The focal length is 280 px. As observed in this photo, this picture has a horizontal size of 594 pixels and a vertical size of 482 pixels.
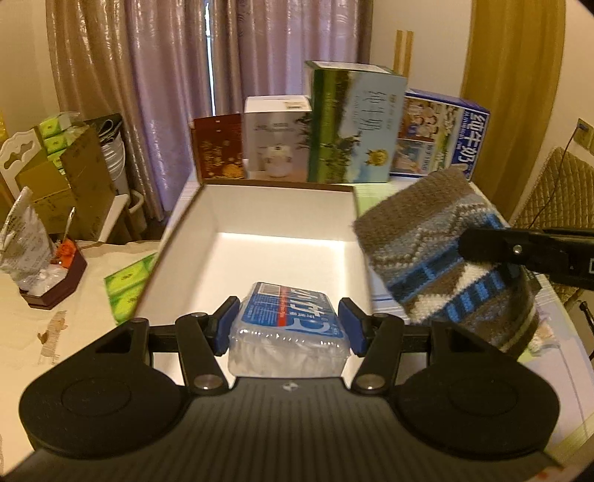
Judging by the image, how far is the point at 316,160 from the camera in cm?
59.1

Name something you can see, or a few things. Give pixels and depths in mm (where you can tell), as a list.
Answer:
- plastic bag [41,274]
- sock [442,260]: 130 mm
- blue floss-pick pack [290,323]: 112 mm
- green packet [126,282]: 622 mm

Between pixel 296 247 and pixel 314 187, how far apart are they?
11.4 cm

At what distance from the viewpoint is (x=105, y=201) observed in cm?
107.6

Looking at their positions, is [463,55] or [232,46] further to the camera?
[232,46]

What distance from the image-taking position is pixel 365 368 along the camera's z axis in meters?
0.07

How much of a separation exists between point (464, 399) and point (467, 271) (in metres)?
0.10

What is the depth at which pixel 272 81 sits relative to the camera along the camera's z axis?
127.4 cm

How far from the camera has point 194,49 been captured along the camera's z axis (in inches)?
43.32

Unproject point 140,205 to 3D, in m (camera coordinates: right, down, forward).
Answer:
(-0.868, -0.169, 1.441)

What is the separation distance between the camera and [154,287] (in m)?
0.29

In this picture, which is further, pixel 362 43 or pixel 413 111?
pixel 362 43

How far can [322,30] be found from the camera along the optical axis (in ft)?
3.70

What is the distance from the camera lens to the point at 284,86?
1293 millimetres

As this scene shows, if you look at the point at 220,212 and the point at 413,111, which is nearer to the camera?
the point at 220,212

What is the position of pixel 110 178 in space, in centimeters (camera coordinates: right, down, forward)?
(-89.5, -28.2, 115.2)

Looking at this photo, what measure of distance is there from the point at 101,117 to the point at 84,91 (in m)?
0.26

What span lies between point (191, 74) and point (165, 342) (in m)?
1.48
